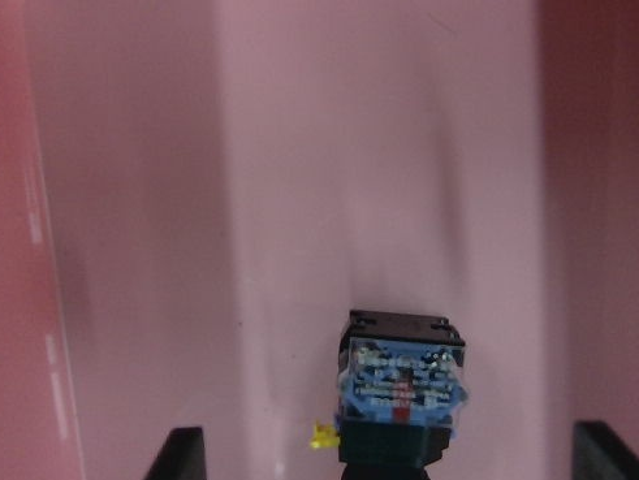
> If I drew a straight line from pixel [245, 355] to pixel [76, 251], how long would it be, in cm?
Measured in 3D, the distance from pixel [245, 355] to pixel [76, 251] is 6.4 centimeters.
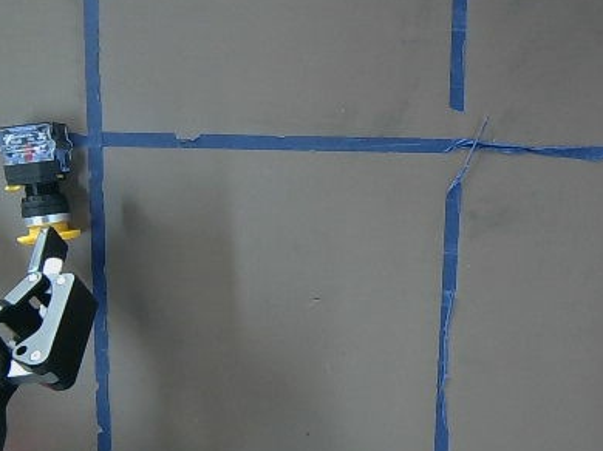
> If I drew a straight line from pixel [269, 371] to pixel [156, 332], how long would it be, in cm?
Measured in 3D, the distance from pixel [269, 371] to pixel [156, 332] is 8.3 centimeters.
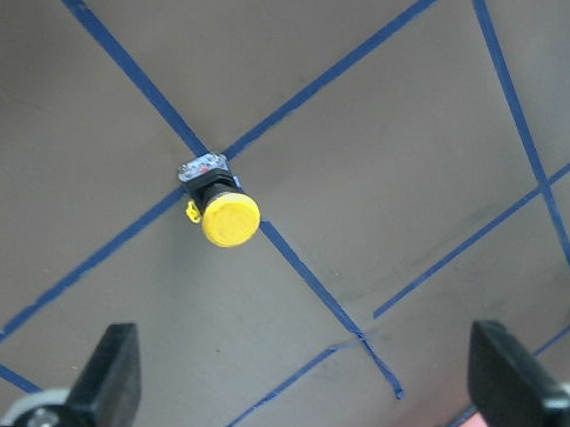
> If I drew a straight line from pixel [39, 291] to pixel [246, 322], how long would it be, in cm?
Measured in 3D, the distance from pixel [39, 291] to pixel [246, 322] is 18.0 centimeters.
